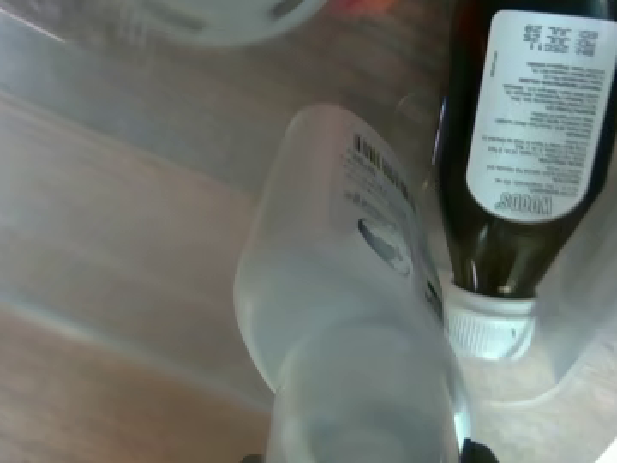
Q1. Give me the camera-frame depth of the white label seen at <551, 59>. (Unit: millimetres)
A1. Approx. 149 mm.

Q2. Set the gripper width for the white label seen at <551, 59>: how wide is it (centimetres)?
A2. Approx. 3.4 cm.

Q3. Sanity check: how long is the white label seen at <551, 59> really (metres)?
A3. Approx. 0.055 m.

